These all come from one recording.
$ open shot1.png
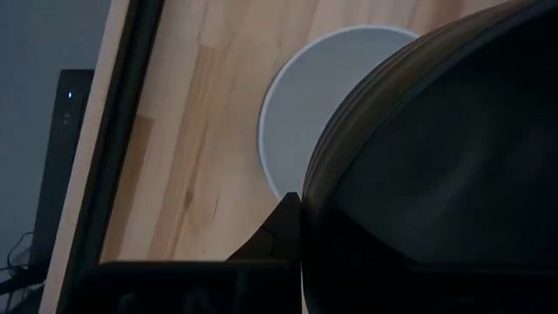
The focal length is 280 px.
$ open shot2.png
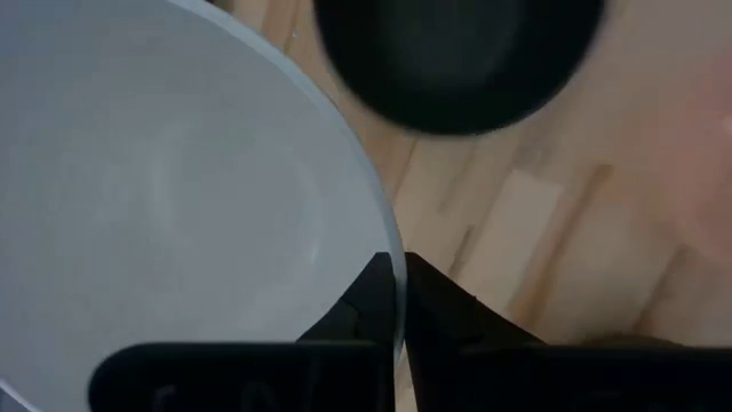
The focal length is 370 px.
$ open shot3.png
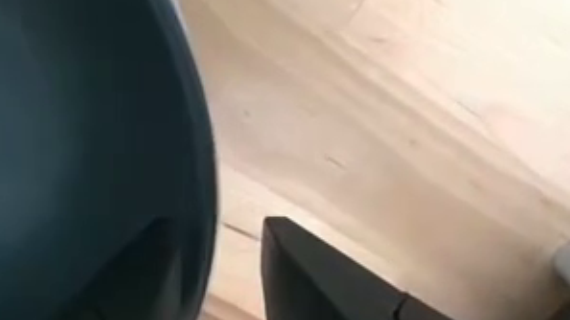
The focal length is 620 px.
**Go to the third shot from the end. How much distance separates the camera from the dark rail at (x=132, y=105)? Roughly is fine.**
10 in

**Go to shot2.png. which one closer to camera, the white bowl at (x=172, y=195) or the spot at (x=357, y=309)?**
the spot at (x=357, y=309)

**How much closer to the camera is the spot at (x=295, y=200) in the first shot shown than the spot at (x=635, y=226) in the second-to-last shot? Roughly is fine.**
7 in

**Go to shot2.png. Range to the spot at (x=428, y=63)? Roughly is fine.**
10 in

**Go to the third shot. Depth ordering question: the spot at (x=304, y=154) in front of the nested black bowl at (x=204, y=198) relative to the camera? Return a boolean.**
false

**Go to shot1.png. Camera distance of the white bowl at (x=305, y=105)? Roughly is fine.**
11 in

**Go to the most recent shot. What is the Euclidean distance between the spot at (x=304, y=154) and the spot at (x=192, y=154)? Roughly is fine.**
2 in

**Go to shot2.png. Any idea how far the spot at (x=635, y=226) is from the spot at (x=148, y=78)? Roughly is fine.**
12 in

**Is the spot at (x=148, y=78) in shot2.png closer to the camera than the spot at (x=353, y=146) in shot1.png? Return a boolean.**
false

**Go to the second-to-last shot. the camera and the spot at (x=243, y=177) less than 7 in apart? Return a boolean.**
true

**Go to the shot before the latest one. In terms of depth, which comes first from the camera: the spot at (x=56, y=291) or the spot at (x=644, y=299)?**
the spot at (x=56, y=291)

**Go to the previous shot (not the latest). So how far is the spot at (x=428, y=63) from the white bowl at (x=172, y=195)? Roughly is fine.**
7 in

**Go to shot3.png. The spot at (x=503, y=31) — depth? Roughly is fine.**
7 in

